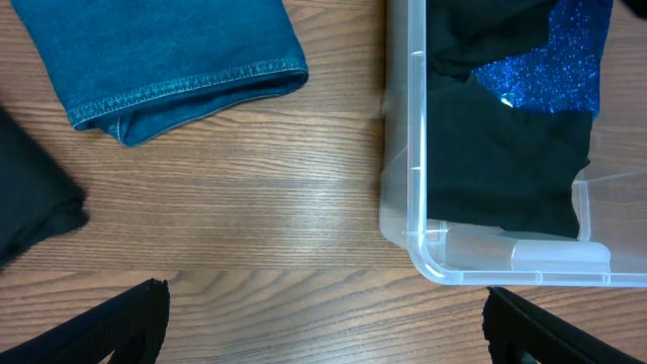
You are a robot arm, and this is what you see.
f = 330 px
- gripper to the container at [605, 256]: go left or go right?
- Right.
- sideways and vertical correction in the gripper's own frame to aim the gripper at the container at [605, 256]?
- Right 221 mm, down 92 mm.
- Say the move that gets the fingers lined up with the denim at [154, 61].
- Left 147 mm, up 43 mm.
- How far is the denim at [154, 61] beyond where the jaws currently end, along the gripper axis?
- 227 mm.
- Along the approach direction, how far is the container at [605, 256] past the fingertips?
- 135 mm.
